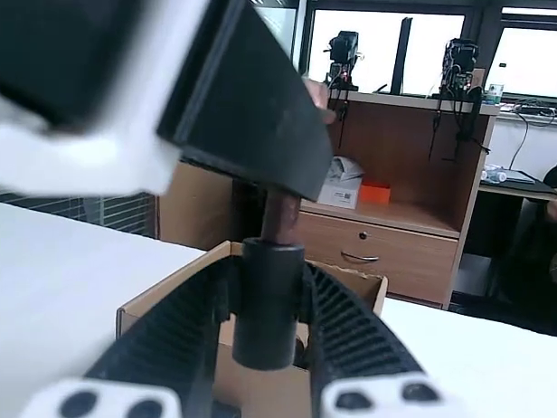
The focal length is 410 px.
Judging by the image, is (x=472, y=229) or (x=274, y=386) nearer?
(x=274, y=386)

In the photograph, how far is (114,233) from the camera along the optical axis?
1.725 ft

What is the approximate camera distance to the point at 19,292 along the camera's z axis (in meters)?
0.36

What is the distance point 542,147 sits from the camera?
5.412ft

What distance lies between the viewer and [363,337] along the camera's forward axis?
94 millimetres

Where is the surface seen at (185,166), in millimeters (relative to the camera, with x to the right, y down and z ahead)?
(-290, -132, 1280)

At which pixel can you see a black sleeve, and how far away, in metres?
[268, 299], 0.125 metres

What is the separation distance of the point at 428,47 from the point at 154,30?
2013mm

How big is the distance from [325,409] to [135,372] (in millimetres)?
38

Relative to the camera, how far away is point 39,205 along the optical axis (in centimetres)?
97.7

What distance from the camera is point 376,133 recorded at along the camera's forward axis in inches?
53.34

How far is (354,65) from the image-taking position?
1.14 metres

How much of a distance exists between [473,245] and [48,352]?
179.4 cm

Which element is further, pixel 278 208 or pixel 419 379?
pixel 278 208

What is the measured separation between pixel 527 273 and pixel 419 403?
1.85 m

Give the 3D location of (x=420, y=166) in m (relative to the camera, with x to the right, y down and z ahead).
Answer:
(0.468, -0.141, 1.336)

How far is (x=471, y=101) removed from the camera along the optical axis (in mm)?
1007

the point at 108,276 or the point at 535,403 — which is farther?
the point at 108,276
